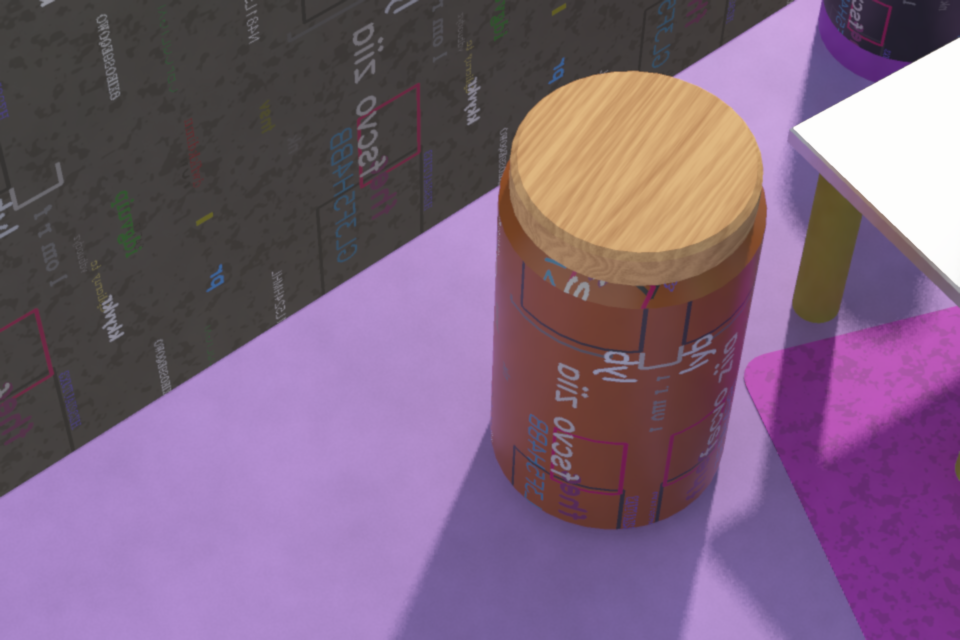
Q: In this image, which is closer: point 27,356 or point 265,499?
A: point 265,499
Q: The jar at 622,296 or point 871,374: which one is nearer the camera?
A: jar at 622,296
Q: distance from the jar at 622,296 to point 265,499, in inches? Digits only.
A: 6.9
